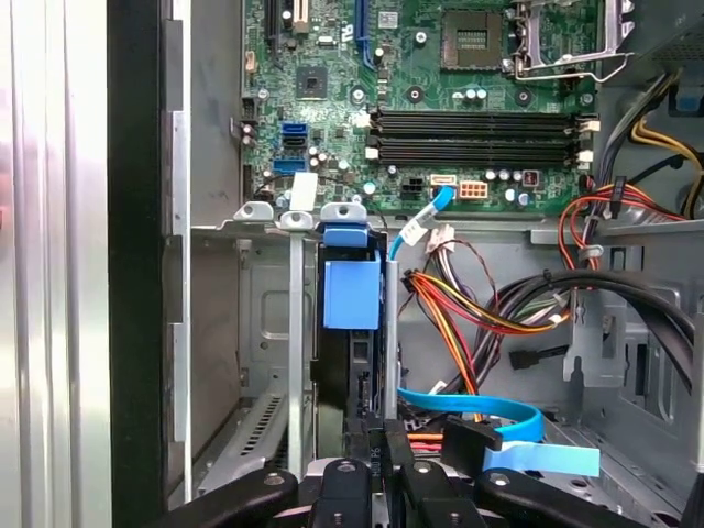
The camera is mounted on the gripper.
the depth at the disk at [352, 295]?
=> roughly 16.9 centimeters
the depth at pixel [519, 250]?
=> roughly 31.7 centimeters
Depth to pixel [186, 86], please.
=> roughly 15.7 centimeters
